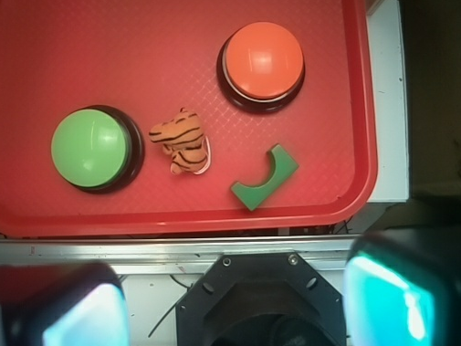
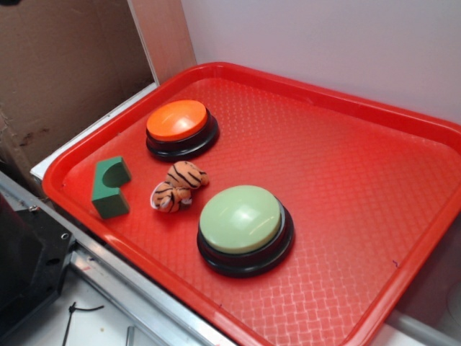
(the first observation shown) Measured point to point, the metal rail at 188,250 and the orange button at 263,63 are 19 centimetres apart.
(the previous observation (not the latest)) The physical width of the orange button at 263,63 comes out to 7 centimetres.
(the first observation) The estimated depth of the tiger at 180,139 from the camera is 27 centimetres.
